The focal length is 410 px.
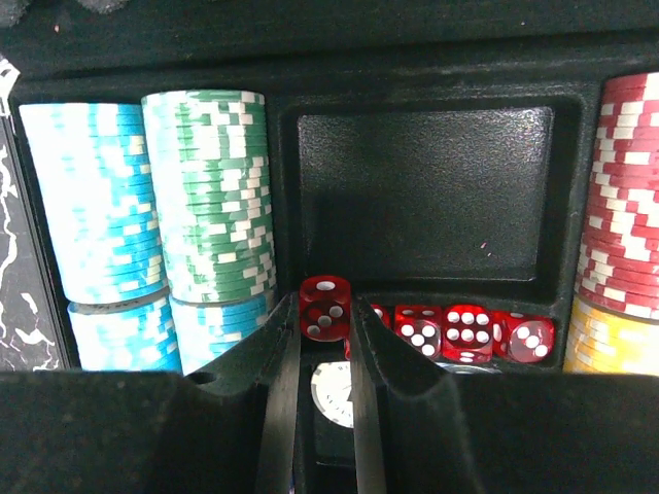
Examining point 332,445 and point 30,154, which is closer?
point 30,154

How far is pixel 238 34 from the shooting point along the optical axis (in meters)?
0.115

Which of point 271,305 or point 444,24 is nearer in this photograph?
point 444,24

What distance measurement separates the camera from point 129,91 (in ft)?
0.414

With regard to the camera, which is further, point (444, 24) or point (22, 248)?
point (22, 248)

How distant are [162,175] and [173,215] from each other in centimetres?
1.3

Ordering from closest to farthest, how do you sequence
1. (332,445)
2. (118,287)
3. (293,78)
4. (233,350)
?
1. (233,350)
2. (293,78)
3. (118,287)
4. (332,445)

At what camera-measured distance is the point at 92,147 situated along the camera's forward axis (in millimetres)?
129

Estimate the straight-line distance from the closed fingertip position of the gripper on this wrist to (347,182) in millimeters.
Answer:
47

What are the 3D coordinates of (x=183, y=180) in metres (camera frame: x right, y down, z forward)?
(-0.045, -0.022, 0.124)

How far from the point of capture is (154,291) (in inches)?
6.00

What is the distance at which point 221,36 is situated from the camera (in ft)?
0.380

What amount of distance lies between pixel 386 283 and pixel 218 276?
0.066 m

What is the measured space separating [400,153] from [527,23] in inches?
2.27

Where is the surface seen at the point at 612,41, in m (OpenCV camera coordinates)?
(0.073, -0.054, 0.103)

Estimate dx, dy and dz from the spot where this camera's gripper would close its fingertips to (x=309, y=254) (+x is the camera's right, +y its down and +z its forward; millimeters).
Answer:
(-7, -18, 16)

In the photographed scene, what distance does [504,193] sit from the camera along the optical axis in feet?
0.486

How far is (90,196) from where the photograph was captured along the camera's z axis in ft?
0.434

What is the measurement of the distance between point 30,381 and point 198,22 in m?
0.112

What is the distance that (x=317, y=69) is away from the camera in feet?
0.386

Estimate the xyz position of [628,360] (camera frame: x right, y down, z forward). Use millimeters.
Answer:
(92, 34, 123)

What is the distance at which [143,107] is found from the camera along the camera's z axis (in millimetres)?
125

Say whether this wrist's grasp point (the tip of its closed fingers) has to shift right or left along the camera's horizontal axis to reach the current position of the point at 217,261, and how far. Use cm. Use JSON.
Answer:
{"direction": "left", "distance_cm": 3.5}

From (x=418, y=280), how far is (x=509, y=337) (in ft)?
0.128

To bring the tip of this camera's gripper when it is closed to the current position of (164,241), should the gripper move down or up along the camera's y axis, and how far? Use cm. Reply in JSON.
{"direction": "up", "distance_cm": 2.3}

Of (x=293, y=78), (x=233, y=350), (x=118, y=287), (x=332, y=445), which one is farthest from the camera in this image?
(x=332, y=445)

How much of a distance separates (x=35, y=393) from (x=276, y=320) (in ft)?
0.266
